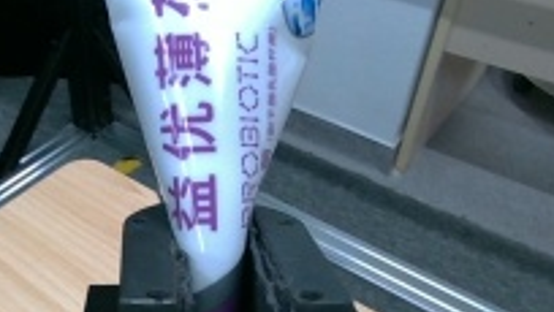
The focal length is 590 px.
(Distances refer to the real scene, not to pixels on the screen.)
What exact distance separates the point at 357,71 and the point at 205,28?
4.480ft

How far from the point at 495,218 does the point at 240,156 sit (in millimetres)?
1408

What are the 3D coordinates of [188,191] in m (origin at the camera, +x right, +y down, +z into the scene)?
(-0.013, 0.005, 0.087)

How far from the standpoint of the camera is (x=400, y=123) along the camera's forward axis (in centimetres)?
144.0

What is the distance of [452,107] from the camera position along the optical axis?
1671mm

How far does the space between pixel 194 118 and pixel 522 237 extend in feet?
4.566

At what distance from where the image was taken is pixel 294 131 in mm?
1576

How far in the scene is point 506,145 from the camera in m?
1.622

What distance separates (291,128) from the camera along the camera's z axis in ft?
5.180

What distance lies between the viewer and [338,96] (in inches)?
58.49

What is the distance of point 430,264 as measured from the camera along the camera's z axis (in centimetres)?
128.2

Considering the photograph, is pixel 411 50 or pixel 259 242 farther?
pixel 411 50

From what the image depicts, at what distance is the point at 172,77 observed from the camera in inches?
3.33

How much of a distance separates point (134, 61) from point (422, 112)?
137.5 centimetres

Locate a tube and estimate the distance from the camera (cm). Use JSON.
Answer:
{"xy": [221, 69], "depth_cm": 8.5}

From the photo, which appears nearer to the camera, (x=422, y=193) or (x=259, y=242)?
(x=259, y=242)

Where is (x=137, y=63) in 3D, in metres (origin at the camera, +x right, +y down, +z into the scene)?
(-0.020, -0.013, 0.085)

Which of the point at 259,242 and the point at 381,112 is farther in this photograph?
the point at 381,112
